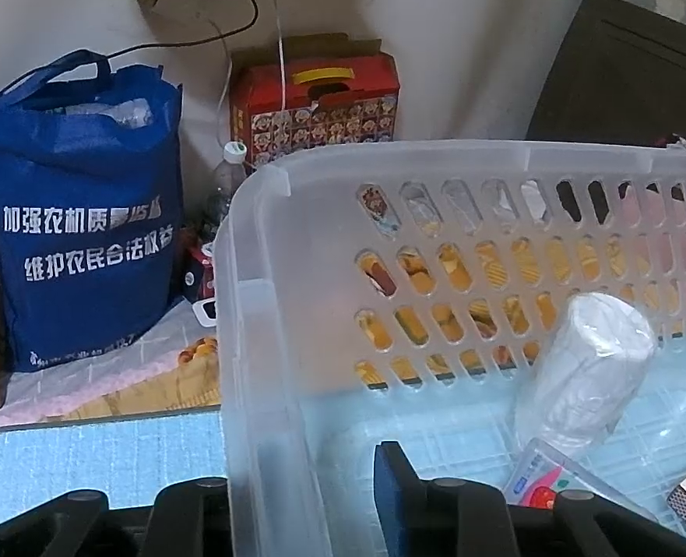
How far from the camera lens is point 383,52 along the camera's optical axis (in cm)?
89.2

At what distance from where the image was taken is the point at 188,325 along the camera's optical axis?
728 millimetres

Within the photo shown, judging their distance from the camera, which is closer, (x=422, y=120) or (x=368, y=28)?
(x=368, y=28)

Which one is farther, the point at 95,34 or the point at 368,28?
the point at 368,28

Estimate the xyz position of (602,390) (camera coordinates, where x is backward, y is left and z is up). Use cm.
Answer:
(-20.4, -10.0, -4.1)

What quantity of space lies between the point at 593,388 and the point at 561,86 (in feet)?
3.363

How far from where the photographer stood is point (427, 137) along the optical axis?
3.434ft

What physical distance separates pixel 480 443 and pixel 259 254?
0.451ft

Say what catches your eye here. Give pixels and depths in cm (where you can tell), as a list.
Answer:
- clear plastic cup (590, 371)
- small card (540, 473): 21.5 cm
- bottle (228, 177)
- light blue mat (76, 473): 22.9 cm
- red gift box (314, 107): 81.6 cm
- blue tote bag (84, 216): 59.4 cm

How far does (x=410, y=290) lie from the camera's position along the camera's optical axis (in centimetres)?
21.7

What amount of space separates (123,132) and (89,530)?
22.82 inches

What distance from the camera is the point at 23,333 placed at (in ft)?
2.086

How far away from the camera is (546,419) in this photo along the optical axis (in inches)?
8.72

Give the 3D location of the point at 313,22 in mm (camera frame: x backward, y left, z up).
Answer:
(-796, 41, 379)

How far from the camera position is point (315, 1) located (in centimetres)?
78.0

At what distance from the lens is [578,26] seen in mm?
1025

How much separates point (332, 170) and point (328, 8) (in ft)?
2.323

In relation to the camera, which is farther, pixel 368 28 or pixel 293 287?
pixel 368 28
